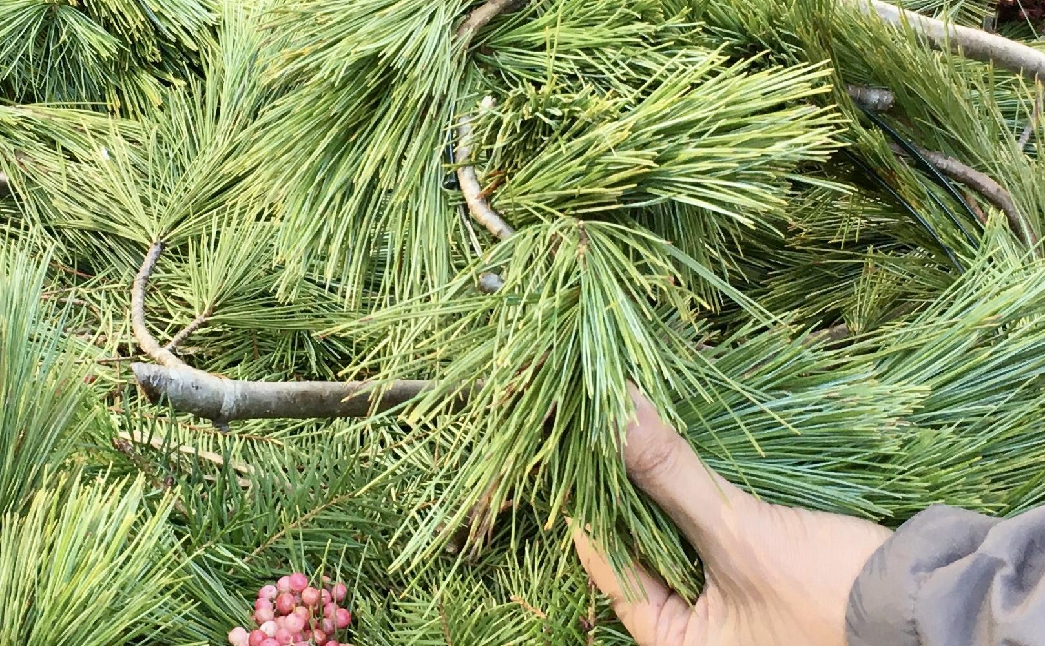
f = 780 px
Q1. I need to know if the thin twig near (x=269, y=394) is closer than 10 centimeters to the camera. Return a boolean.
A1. false

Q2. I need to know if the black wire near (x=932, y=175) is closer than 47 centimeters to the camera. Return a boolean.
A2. true

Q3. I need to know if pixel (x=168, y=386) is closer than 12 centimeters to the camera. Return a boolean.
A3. false

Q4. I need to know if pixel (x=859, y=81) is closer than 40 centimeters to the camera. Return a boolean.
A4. true

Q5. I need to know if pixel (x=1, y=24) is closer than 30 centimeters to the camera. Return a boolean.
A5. false

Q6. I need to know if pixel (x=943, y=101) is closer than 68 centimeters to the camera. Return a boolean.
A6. true

